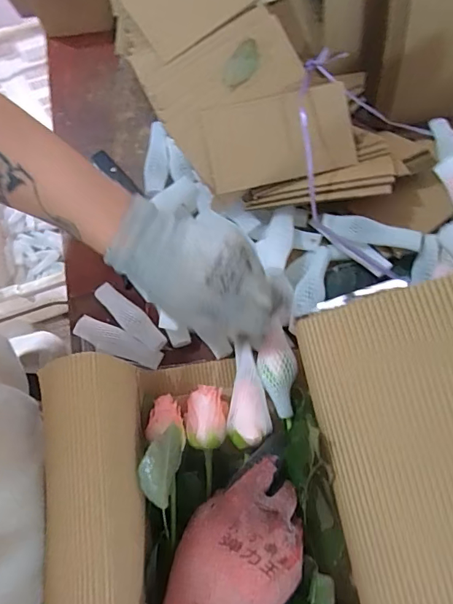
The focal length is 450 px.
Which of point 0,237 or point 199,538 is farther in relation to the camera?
point 0,237

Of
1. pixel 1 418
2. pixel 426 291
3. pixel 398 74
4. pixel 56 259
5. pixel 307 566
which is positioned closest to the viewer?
pixel 426 291

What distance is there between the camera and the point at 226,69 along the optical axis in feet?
1.411

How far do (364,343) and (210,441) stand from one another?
15.7 cm

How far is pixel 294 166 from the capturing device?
43.3 centimetres

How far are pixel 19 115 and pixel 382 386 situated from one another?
1.021ft

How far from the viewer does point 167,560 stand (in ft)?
1.023

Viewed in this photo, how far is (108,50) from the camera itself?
1.845ft

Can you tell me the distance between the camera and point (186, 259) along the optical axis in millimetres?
334

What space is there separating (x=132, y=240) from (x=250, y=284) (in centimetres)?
9.3

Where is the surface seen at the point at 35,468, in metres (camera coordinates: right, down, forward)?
(-0.127, 0.111, 0.299)

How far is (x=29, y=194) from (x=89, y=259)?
0.525 feet

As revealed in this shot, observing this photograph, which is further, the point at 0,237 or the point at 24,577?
the point at 0,237

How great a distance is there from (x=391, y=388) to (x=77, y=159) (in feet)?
0.885

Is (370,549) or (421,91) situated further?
(421,91)

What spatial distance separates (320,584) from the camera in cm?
30.7

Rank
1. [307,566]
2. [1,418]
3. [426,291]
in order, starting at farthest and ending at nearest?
1. [307,566]
2. [1,418]
3. [426,291]

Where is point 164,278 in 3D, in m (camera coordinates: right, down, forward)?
(-0.046, -0.018, 0.336)

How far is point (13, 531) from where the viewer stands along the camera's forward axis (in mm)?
263

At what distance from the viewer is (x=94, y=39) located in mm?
579

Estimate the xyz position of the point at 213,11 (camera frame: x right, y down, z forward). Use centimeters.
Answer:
(-1.7, -38.8, 60.3)

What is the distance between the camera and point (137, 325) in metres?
0.458

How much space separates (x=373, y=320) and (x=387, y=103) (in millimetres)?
359
